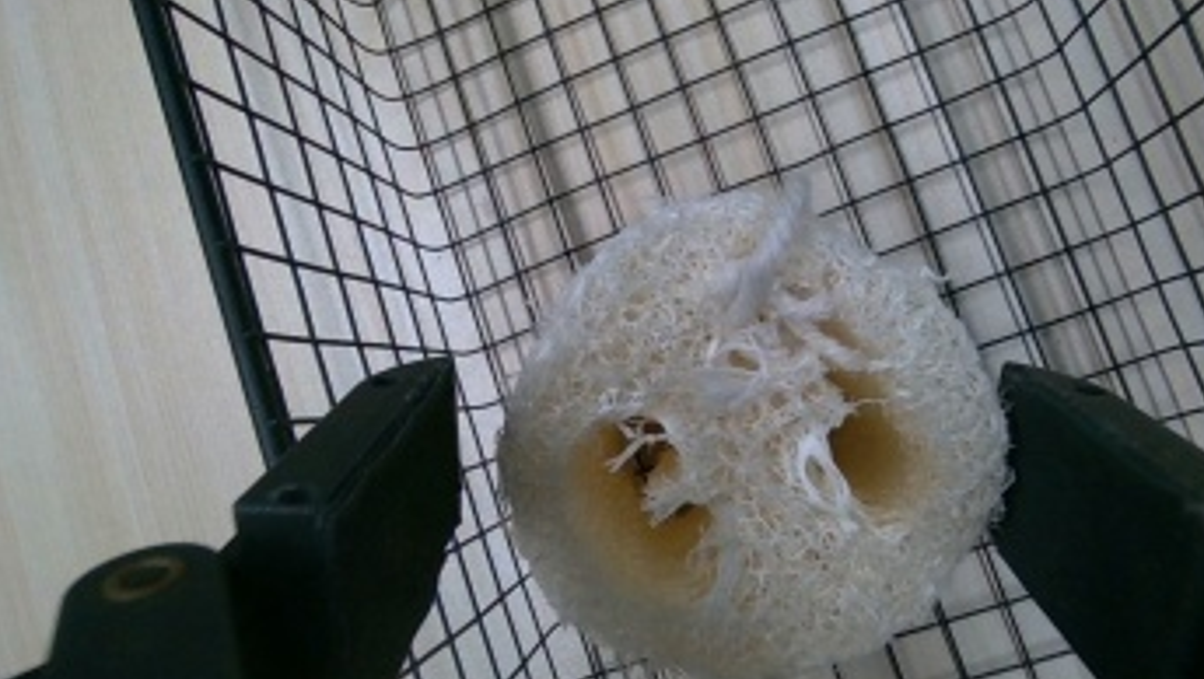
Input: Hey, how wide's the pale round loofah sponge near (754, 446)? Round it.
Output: 0.05 metres
